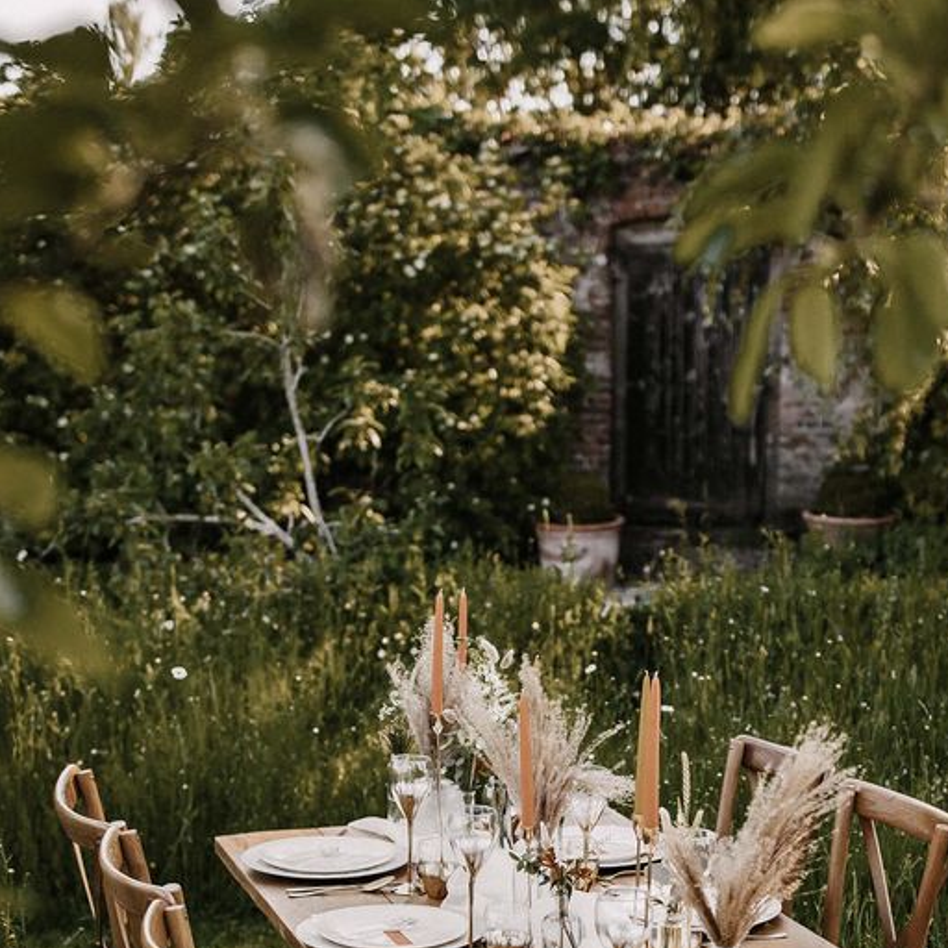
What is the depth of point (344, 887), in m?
3.398
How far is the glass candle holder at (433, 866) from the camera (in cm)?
331.1
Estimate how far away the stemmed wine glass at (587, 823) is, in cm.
299.3
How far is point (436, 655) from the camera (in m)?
3.506
